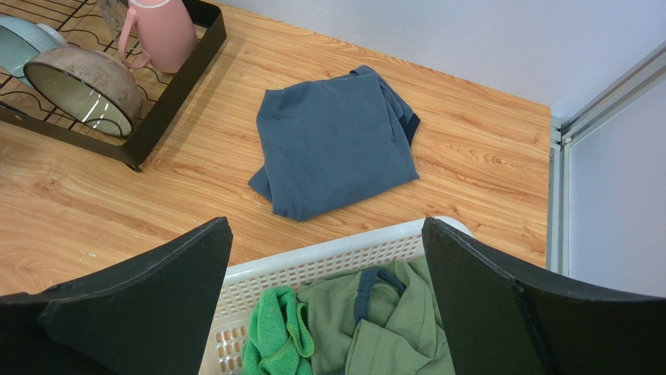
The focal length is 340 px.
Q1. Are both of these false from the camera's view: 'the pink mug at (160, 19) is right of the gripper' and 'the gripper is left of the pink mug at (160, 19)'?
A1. yes

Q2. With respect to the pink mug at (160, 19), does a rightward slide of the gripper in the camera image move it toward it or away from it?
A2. away from it

